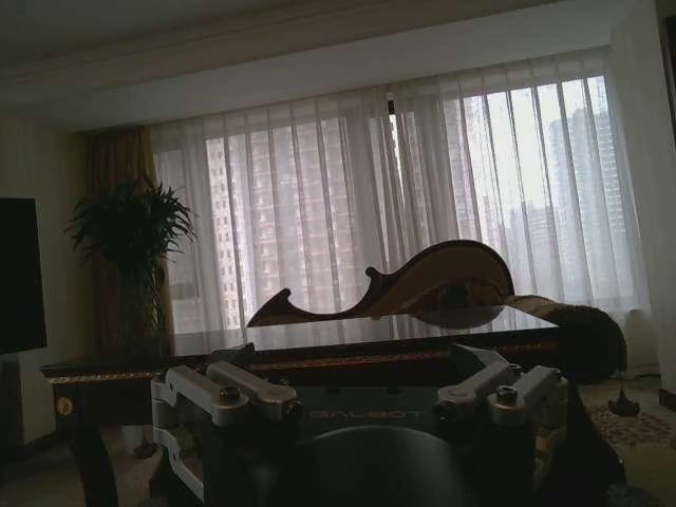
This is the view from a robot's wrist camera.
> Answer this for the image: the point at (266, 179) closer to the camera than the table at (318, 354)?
No
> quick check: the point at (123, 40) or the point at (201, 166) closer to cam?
The point at (123, 40)
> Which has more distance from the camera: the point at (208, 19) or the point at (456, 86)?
The point at (456, 86)
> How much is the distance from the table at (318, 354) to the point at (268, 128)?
266 cm
